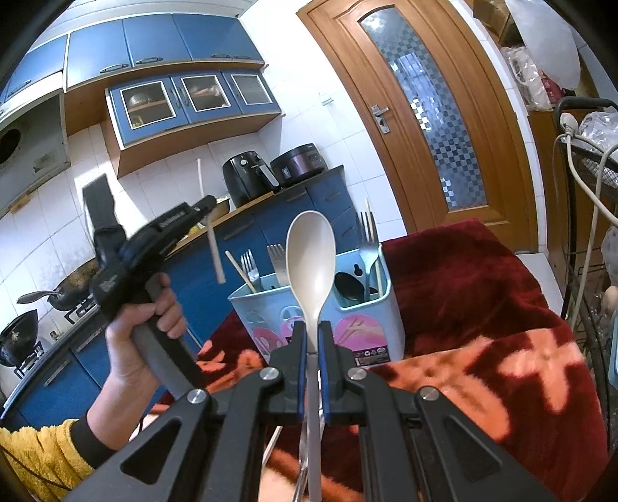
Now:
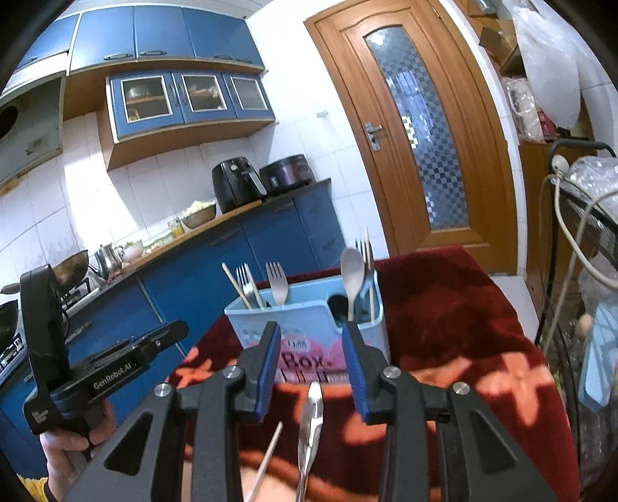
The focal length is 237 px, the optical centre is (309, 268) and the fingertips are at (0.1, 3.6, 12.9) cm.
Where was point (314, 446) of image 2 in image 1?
[316, 438]
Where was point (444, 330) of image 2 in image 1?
[463, 306]
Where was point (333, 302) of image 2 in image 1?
[340, 280]
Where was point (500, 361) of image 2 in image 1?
[525, 338]
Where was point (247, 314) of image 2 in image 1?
[250, 298]
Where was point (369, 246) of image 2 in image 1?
[370, 218]
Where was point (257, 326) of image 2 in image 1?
[261, 310]
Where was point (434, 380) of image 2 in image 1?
[450, 361]
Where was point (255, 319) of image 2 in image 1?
[259, 303]
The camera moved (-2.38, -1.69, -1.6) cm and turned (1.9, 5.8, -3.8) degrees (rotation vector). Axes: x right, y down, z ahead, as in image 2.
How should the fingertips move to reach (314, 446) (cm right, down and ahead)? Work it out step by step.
Same point in image 1: (316, 438)
Lens distortion: large, but it mostly cancels out here
With the camera's turn undone = (316, 438) rotated by (-1.9, -5.8, 3.8) degrees = (280, 450)
Disparity in x = 280 − 314 = -34 px
Pixels from centre = 280 − 309 = -29 px
Depth = (focal length × move right − pixels from centre × move ahead) ÷ disparity = (237 × (-2.38) − (-29) × (-1.6)) ÷ (-34) = (-564.06 − 46.4) ÷ (-34) = -610.46 ÷ (-34) = 18.0 cm
Right of the camera ≈ 0.5 cm
Down from the camera ≈ 17.0 cm
Offset = (right, down, depth) − fingertips = (0.5, 17.0, 18.0) − (0.1, 3.6, 12.9) = (0.4, 13.4, 5.1) cm
Between the fingers? no
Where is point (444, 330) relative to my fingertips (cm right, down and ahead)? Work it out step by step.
Same point in image 1: (463, 306)
Lens distortion: too large to triangulate
Depth by eye ≈ 26.8 cm
Right of the camera ≈ 17.7 cm
Down from the camera ≈ 8.2 cm
Offset = (right, down, depth) − fingertips = (17.7, 8.2, 26.8) − (0.1, 3.6, 12.9) = (17.6, 4.6, 13.9) cm
Between the fingers? no
